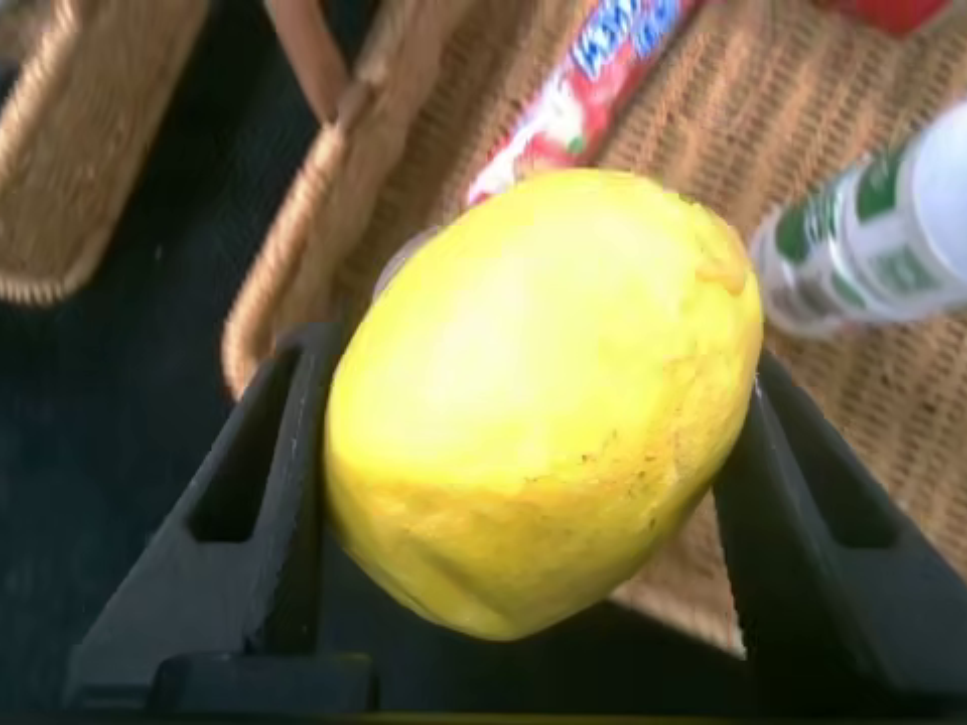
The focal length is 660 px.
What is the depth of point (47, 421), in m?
0.246
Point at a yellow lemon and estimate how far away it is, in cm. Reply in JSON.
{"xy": [540, 393], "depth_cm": 8.5}
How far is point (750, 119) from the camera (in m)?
0.254
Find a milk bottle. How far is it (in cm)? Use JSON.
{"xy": [953, 202], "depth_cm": 14.9}
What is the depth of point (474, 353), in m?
0.088
